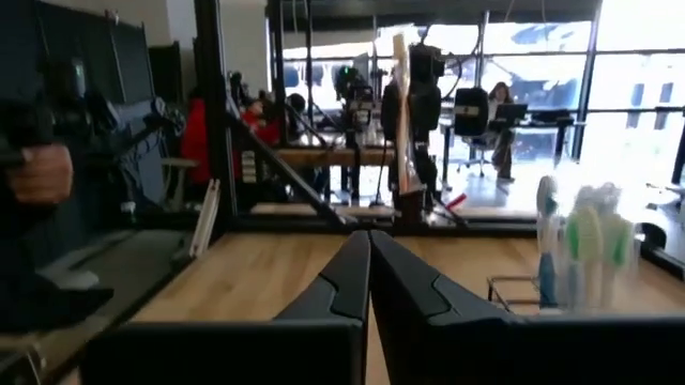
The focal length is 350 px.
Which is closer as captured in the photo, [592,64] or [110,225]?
[110,225]

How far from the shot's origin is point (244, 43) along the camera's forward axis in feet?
11.615

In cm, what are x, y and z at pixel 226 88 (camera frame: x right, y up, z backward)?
(-20.4, 18.0, -62.0)

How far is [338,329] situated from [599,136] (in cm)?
519.2

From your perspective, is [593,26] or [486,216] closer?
[486,216]

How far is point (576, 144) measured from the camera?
420.9 centimetres

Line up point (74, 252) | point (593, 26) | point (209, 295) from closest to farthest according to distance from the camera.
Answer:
point (209, 295)
point (74, 252)
point (593, 26)

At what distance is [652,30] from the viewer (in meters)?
3.867

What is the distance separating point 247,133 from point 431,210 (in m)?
0.378

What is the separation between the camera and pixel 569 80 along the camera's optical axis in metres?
4.082

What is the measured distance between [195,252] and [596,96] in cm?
493.0

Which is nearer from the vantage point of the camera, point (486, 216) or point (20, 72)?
point (486, 216)

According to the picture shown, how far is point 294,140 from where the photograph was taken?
76.52 inches

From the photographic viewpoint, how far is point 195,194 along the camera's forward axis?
7.054 ft

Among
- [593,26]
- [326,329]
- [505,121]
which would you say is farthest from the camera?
[593,26]

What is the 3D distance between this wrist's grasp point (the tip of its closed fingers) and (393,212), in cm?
61.6

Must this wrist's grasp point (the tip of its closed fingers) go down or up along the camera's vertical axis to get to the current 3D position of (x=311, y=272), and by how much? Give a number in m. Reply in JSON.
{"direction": "down", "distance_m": 0.106}

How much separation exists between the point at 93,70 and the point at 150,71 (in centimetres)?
74.7

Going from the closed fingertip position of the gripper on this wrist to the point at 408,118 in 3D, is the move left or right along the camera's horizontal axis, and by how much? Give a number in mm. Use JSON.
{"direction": "right", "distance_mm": 74}

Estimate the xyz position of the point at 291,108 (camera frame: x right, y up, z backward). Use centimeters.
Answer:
(-26.3, 43.3, -187.8)

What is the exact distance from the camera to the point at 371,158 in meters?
1.596

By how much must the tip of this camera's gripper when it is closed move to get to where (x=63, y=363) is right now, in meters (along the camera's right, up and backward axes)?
(-0.283, -0.154, -0.231)

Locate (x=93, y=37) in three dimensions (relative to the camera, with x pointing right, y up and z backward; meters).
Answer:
(-1.886, 1.153, -2.632)

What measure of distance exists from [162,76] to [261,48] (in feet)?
3.426

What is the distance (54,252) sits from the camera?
226.7 cm

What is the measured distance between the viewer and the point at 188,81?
3609 millimetres

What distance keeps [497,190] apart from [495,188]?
0.282 ft
